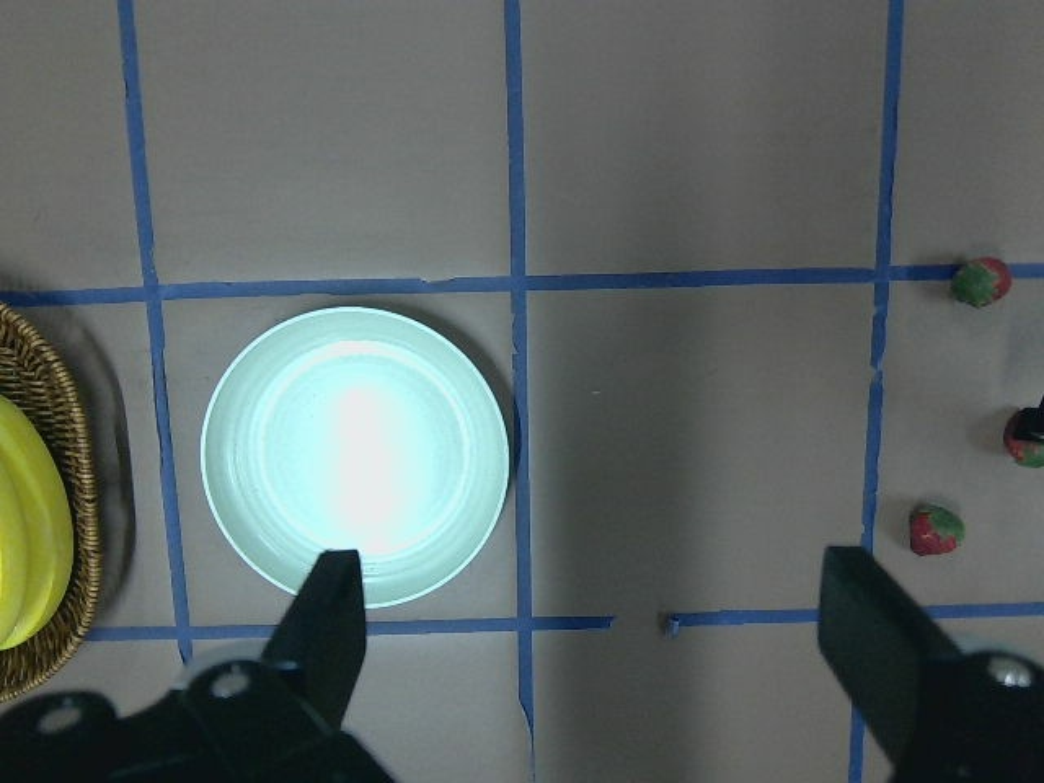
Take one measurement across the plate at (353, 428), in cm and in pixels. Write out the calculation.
Actual size ≈ 19.7 cm
Edges: (204, 426), (506, 483)
Size in the image = √((506 − 204)² + (483 − 426)²) = 307 px
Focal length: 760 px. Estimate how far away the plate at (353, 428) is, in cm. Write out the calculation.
Depth = focal length × actual size / size in the image = 760 × 19.7 / 307 = 48.8 cm
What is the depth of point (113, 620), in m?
0.526
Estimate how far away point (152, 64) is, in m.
0.470
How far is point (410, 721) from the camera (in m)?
0.541
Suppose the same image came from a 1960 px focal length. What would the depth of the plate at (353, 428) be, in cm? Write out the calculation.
Depth = focal length × actual size / size in the image = 1960 × 19.7 / 307 = 125.8 cm
